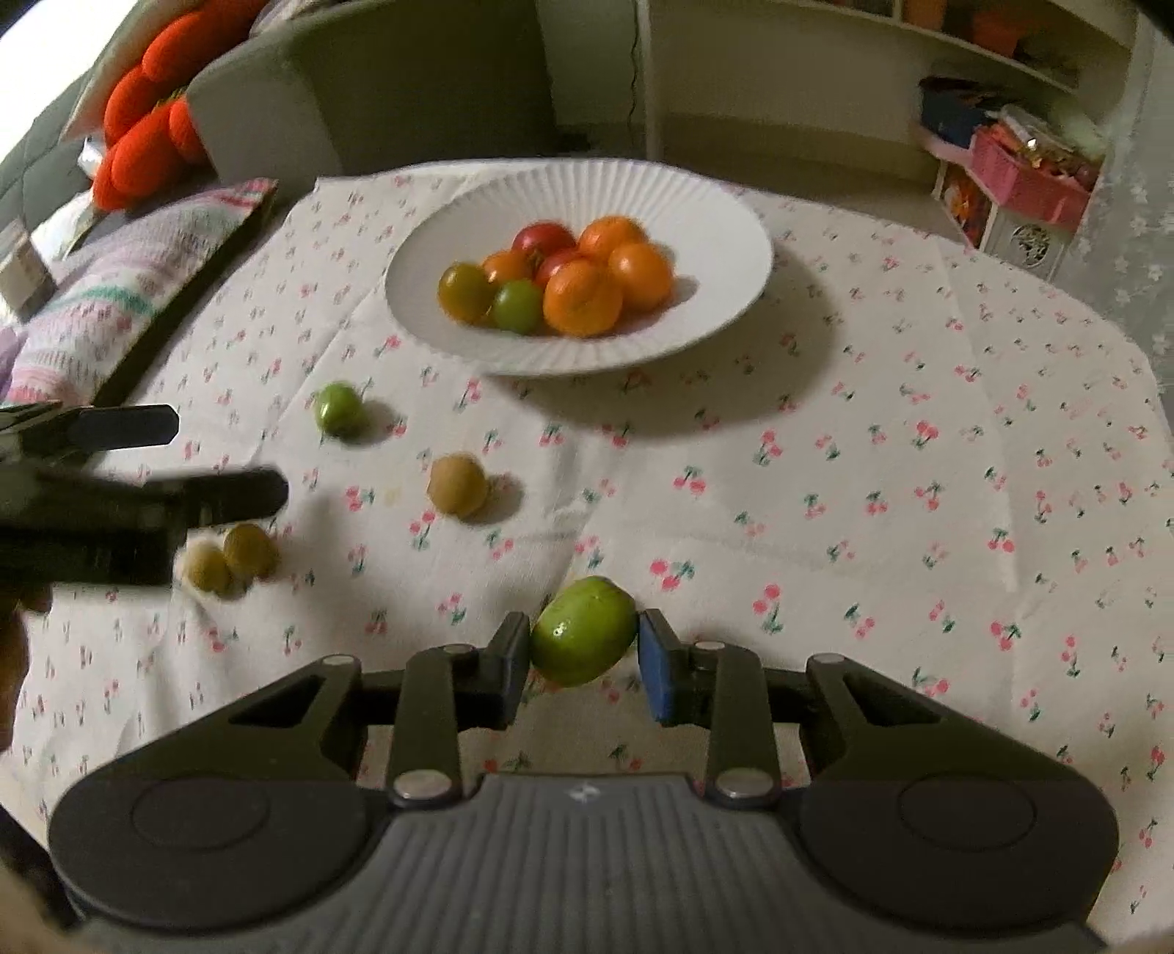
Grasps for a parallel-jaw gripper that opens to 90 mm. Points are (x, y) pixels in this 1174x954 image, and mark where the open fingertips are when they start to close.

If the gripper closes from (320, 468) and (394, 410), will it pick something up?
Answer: No

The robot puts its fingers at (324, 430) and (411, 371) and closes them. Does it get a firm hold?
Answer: No

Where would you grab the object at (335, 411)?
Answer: [[307, 445], [381, 393]]

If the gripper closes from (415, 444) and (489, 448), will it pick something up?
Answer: No

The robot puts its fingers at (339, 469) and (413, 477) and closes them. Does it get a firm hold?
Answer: No

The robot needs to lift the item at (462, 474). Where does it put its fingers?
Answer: [[416, 522], [510, 470]]

